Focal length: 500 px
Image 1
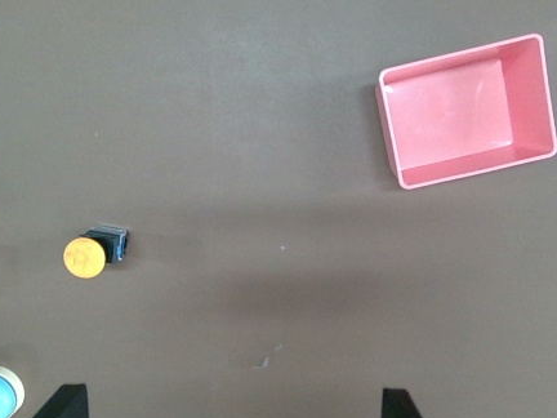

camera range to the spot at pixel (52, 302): 553 mm.
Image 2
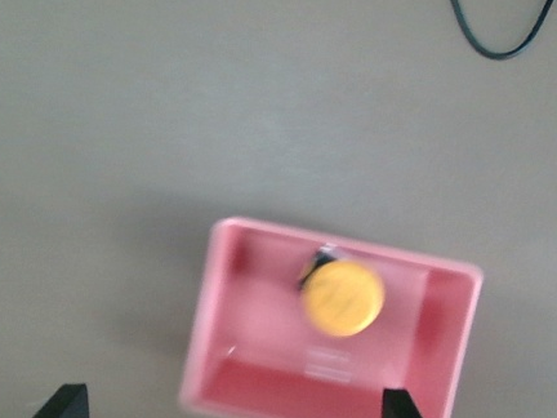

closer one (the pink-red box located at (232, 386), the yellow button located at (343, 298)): The yellow button.
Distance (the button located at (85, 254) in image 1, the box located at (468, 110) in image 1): 403 mm.
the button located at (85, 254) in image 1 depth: 464 mm.
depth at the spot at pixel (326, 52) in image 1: 505 mm.
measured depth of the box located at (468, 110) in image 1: 509 mm.
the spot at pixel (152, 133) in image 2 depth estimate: 339 mm.
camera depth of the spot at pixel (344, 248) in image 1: 537 mm.
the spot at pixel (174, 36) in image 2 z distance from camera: 336 mm.
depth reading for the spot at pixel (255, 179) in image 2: 337 mm.
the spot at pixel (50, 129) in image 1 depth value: 522 mm.
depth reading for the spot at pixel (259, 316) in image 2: 338 mm.
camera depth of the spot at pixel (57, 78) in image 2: 340 mm.
